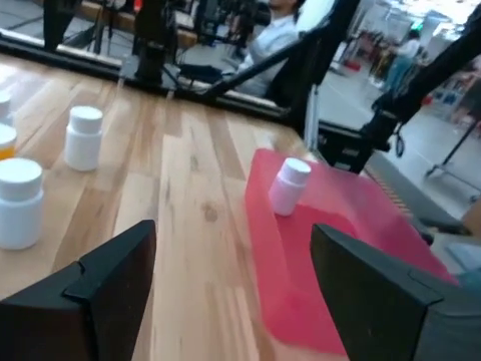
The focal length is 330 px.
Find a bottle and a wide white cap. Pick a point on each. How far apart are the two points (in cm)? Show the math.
Bottle: at (16, 192), depth ≈ 25.0 cm
Wide white cap: at (84, 119), depth ≈ 37.0 cm
Offset across the image ≈ 7.9 cm
Depth offset = 37.0 - 25.0 = 12.0 cm
Total distance = √(offset across the image² + depth offset²) = √(7.9² + 12.0²) = 14.4 cm
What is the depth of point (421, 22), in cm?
365.9
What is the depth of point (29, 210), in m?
0.265
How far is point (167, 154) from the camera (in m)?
0.503
